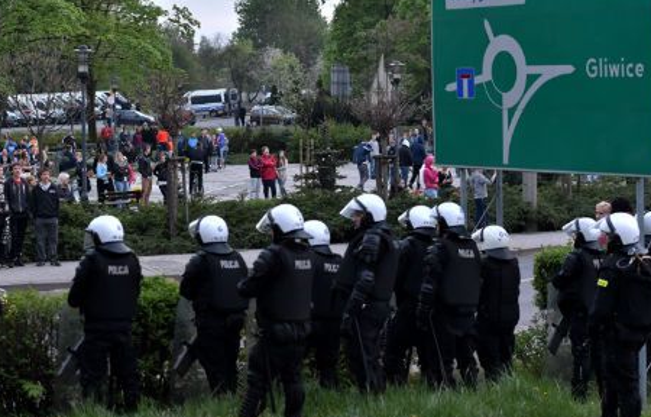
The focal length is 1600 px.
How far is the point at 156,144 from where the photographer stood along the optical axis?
4387 cm

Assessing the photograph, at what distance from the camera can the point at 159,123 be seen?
1989 inches

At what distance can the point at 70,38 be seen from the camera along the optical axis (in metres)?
44.0

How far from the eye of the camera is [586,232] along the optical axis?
544 inches

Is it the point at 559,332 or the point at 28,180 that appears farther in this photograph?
the point at 28,180

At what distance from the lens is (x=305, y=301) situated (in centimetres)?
1194

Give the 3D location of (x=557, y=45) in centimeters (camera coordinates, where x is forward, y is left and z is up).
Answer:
(1442, -210, 147)

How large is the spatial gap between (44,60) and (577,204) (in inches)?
706

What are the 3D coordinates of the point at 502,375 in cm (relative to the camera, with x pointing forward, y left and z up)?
(1357, -150, -142)

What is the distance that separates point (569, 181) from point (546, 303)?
19567mm

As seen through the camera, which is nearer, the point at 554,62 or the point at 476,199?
the point at 554,62

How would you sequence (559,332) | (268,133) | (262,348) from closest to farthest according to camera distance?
1. (262,348)
2. (559,332)
3. (268,133)

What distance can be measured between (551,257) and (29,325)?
19.0 feet

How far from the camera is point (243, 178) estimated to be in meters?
49.3

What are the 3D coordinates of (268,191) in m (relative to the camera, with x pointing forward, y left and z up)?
(37.84, 1.35, 0.39)

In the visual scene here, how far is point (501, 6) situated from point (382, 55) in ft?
169

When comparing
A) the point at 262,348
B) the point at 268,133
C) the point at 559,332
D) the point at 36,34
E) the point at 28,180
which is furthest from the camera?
the point at 268,133

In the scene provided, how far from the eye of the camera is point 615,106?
13808mm

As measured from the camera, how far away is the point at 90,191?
131ft

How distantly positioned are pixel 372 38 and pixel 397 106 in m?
26.0

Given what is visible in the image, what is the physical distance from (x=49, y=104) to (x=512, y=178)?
1497 centimetres

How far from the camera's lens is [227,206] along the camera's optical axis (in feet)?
102

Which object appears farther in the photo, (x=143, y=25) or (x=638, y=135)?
(x=143, y=25)
